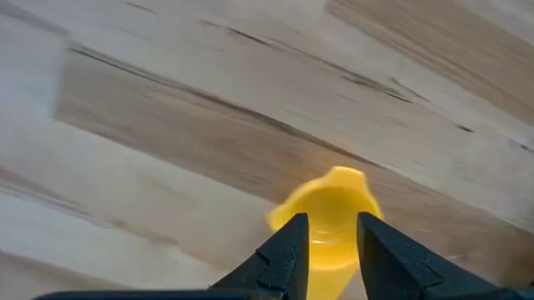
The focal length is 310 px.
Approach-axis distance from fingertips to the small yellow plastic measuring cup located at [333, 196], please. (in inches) 2.0 in
